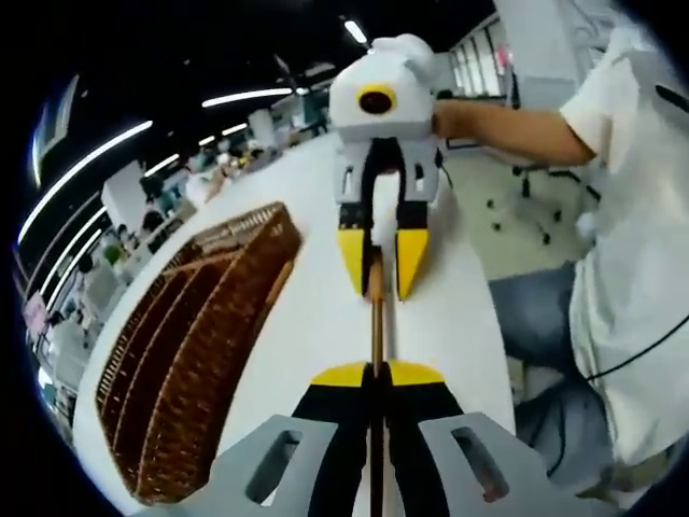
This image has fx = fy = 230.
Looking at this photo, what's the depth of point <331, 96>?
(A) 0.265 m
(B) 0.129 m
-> B
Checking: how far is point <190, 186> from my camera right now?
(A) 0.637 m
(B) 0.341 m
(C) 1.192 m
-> C
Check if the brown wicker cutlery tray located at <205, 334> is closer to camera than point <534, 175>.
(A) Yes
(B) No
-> A
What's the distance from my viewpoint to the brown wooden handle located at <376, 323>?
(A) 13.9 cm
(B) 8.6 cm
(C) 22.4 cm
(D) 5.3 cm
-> A
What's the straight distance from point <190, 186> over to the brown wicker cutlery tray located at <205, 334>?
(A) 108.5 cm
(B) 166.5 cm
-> B
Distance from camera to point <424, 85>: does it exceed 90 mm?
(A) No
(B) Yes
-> B
